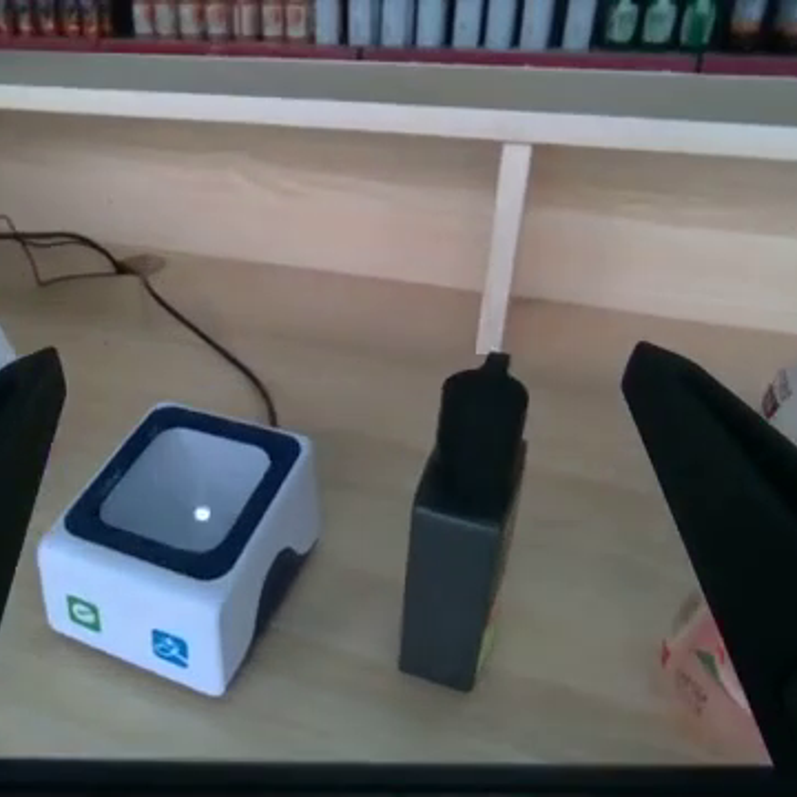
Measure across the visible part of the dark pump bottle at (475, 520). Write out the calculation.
True size: about 3.6 cm
Endpoints: (411, 508), (512, 527)
Size in pixels = sqrt((512 - 411)^2 + (527 - 508)^2) = 103 px
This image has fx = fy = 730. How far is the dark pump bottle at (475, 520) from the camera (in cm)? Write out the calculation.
Depth = focal length * true size / size in pixels = 730 * 3.6 / 103 = 25.5 cm
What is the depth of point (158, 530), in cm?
32.5
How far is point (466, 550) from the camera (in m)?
0.265
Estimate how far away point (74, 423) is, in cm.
49.5
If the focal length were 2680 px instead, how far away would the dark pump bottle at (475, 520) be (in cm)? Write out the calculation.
Depth = focal length * true size / size in pixels = 2680 * 3.6 / 103 = 93.7 cm
